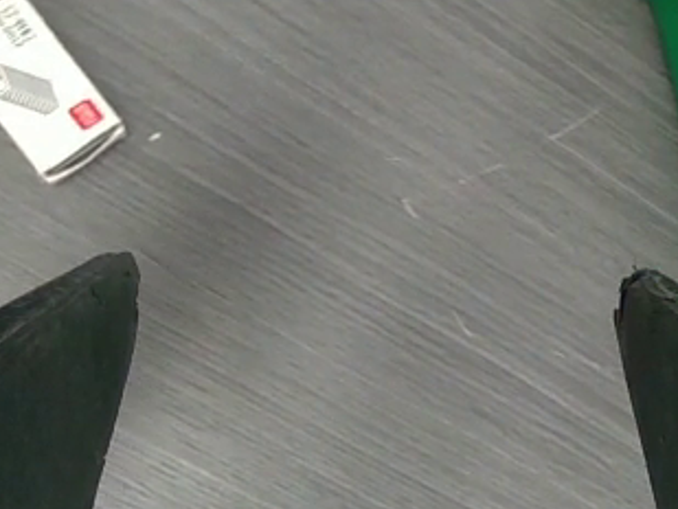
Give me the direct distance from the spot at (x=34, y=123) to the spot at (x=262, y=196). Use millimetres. About 80 millimetres.
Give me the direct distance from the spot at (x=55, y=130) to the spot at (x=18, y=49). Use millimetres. About 28 millimetres.
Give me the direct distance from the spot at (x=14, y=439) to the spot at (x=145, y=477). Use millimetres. About 192 millimetres.
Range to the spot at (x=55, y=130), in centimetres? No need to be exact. Its depth is about 27 centimetres.
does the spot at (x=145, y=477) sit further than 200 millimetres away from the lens Yes
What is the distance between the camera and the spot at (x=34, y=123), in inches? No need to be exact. Roughly 11 inches from the viewpoint.
